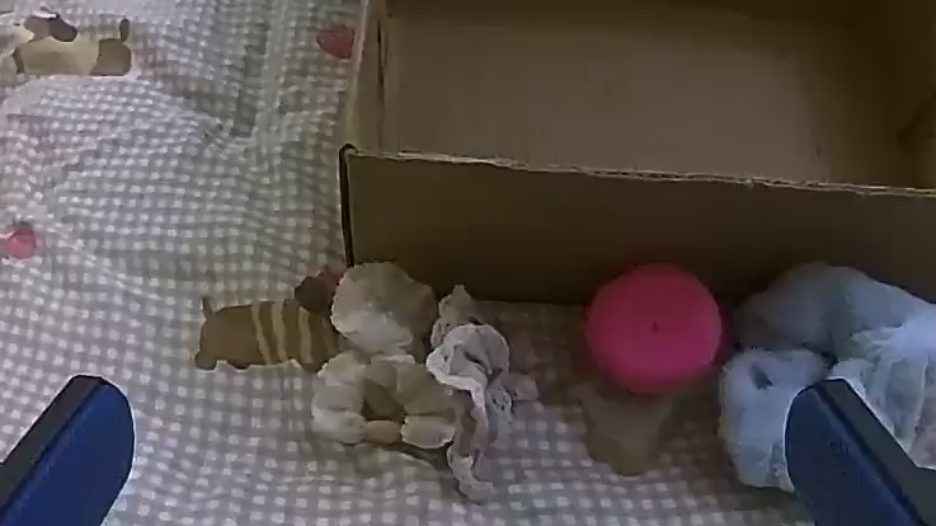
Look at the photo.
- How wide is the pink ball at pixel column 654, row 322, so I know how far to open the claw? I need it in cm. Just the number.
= 4.8
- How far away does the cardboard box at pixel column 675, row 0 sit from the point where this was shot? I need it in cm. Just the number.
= 40.7
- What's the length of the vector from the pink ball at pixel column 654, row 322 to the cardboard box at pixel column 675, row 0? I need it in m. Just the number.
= 0.210
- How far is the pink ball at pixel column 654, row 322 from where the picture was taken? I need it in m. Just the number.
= 0.259
